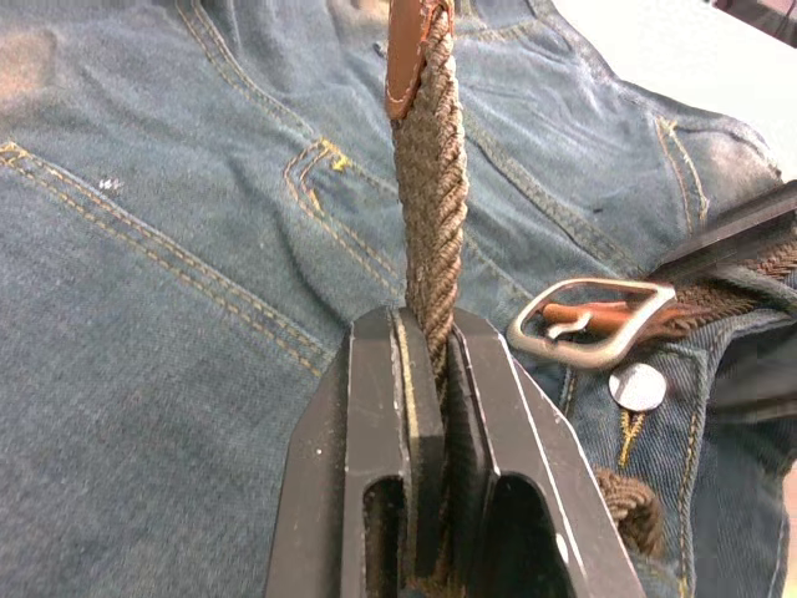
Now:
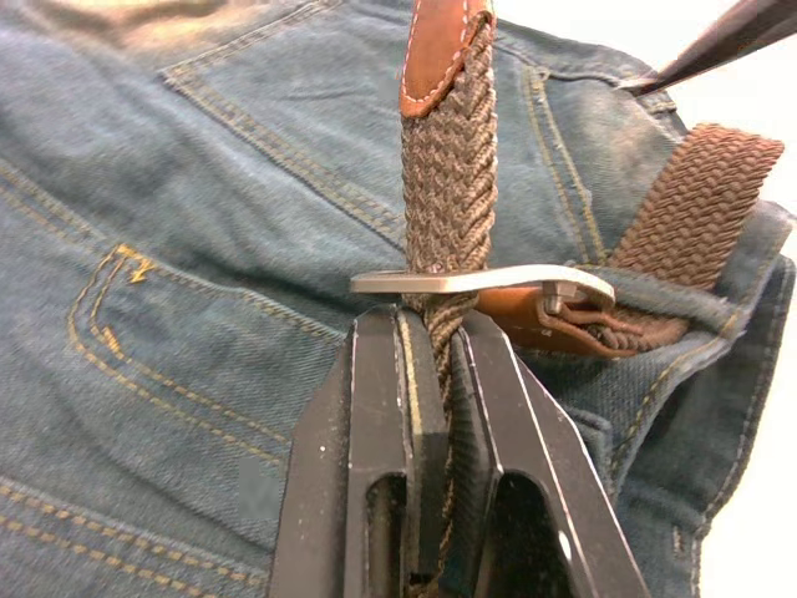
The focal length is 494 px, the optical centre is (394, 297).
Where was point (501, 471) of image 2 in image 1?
on the gripper
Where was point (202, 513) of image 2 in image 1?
hidden
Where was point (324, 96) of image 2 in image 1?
[497, 98]
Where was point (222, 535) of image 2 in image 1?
hidden
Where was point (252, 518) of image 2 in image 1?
hidden
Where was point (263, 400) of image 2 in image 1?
hidden
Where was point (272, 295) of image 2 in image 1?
hidden
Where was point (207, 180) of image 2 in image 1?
hidden
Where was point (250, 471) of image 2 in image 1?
hidden
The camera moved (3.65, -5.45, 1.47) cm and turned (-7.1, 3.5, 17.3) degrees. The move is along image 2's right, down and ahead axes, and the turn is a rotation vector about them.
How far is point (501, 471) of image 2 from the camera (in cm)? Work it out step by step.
Match in image 1: it moves with the camera, so can't triangulate
Estimated depth ≈ 5.6 cm
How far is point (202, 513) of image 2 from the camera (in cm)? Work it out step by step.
Match in image 1: hidden, so can't triangulate
Estimated depth ≈ 13.7 cm
